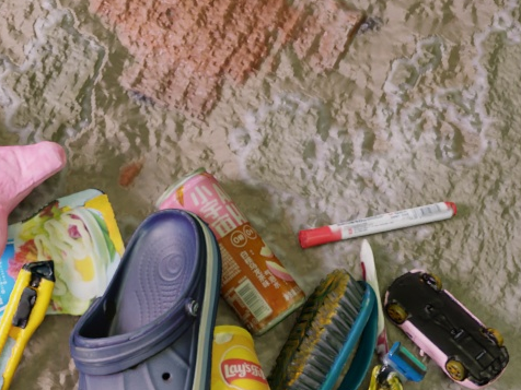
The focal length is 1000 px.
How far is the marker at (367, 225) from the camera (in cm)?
90.2
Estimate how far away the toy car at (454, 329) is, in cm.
87.9
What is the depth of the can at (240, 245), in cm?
86.6
